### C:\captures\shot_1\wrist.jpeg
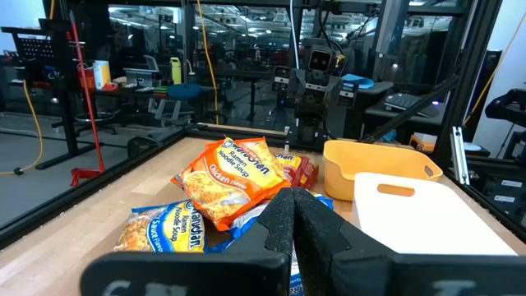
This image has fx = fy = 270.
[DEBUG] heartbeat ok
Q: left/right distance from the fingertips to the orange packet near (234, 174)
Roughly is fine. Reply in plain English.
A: The horizontal offset in the image from the tool tip to the orange packet near (234, 174) is 5 cm left.
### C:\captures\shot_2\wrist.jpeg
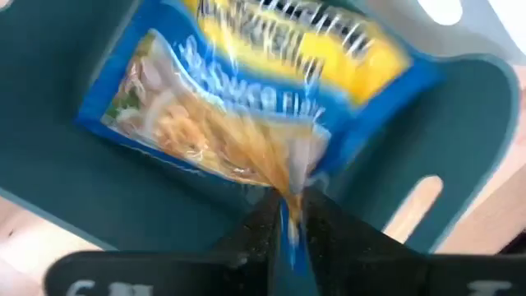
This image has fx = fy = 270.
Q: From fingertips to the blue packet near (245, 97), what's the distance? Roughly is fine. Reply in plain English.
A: The blue packet near (245, 97) lies roughly 5 cm from the fingertips.
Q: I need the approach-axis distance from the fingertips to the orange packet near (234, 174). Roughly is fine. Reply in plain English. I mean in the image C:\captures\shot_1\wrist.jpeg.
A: The gripper's remaining advance to be level with the orange packet near (234, 174) is 24 cm.
